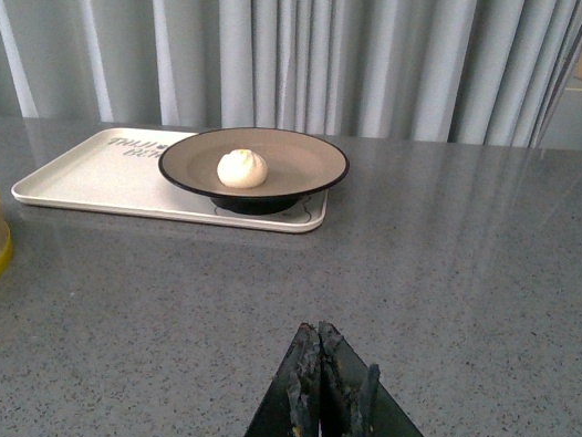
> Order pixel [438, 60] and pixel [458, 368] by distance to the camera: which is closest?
pixel [458, 368]
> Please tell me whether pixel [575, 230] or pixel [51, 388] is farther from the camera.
pixel [575, 230]
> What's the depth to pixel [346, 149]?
about 711 millimeters
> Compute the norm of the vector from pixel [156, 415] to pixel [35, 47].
about 731 millimeters
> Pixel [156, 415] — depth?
about 264 millimeters
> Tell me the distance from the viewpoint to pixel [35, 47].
about 746 millimeters
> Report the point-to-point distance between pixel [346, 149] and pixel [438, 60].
about 204 millimeters
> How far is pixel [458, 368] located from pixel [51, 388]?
about 278 millimeters
